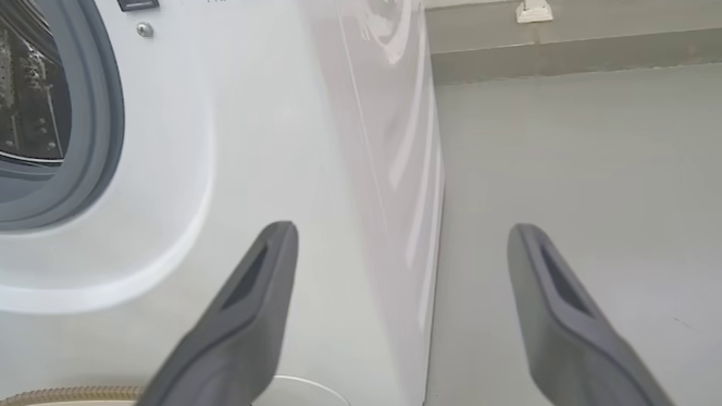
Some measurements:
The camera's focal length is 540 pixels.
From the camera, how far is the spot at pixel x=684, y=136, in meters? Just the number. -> 0.837
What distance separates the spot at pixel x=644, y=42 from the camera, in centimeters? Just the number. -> 100.6
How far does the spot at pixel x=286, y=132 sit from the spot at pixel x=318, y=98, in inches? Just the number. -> 1.2
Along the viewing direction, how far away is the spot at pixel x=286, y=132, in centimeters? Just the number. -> 30.6
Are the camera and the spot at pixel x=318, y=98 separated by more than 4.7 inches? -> Yep
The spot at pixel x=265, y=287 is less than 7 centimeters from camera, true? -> Nope
